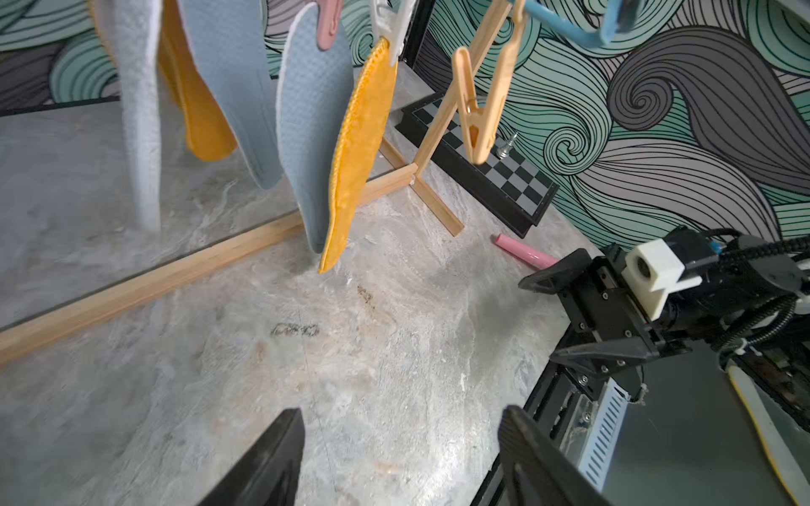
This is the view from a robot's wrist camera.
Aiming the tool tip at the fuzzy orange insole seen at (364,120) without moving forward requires twenty-nine millimetres to the left and seventy-seven millimetres up.
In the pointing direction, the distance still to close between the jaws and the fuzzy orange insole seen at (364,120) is one hundred ninety-one millimetres.
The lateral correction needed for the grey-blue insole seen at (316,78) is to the left.
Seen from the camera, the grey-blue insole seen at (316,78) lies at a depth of two hundred twelve millimetres.
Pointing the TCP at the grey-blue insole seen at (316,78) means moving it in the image up.
